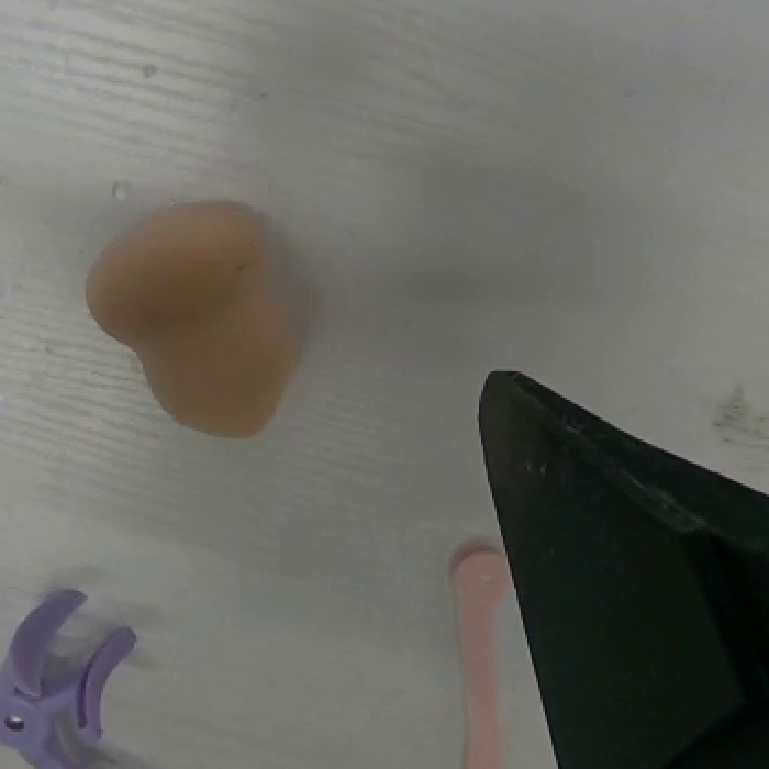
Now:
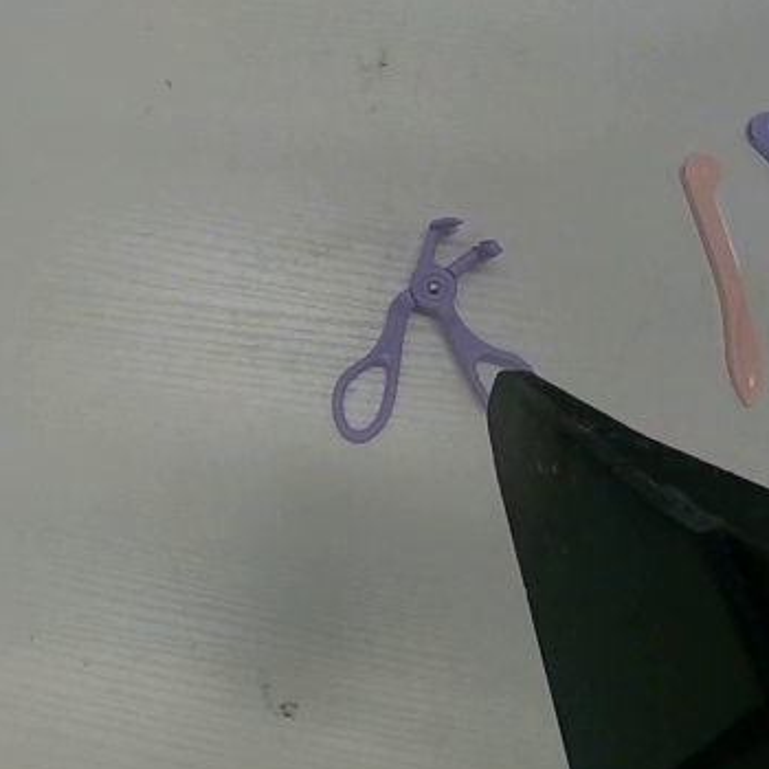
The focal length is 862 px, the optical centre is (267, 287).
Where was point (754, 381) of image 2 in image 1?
out of view
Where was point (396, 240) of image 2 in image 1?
out of view
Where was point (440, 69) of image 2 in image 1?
[77, 349]
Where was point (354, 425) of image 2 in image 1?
out of view
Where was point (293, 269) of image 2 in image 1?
out of view
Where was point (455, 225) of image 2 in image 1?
[76, 605]
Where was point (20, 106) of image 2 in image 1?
out of view
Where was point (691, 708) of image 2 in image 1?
on the gripper
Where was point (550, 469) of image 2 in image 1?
on the gripper
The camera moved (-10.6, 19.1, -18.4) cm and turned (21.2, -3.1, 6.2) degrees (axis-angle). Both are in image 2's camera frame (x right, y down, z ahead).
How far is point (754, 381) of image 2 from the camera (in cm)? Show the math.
In image 1: out of view, so can't triangulate
Estimated depth ≈ 34.9 cm
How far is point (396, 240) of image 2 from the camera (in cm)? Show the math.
In image 1: out of view, so can't triangulate
Estimated depth ≈ 36.6 cm
